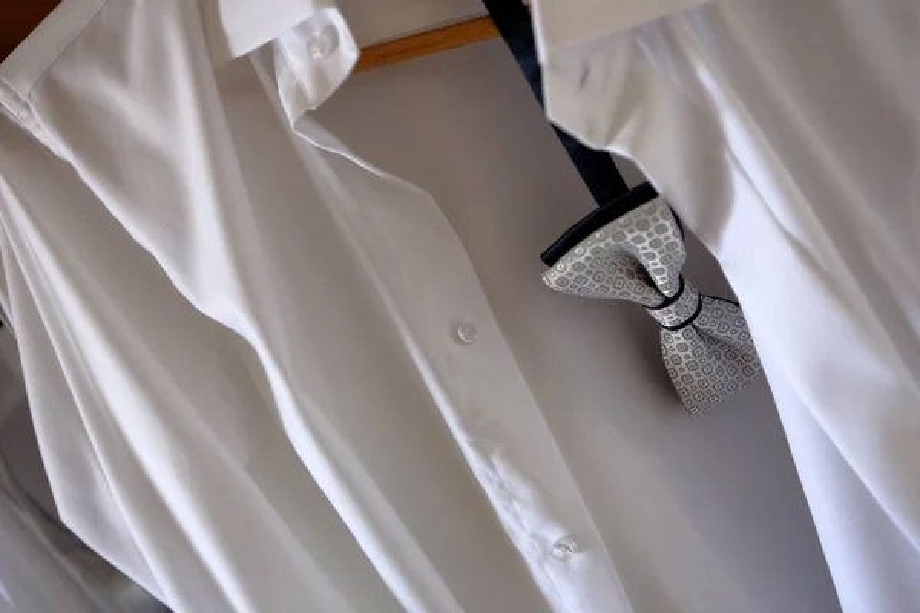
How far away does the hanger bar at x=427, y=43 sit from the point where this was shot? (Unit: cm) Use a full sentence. The hanger bar at x=427, y=43 sits 58.1 centimeters from the camera.
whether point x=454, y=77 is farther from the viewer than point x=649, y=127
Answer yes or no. Yes.
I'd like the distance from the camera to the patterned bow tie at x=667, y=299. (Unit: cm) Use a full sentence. Measured from the camera, the patterned bow tie at x=667, y=299 is 58.7 centimeters away.
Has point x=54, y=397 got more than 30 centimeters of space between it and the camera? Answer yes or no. Yes.
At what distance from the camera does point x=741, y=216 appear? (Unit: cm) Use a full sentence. Point x=741, y=216 appears at a camera distance of 54.0 centimeters.
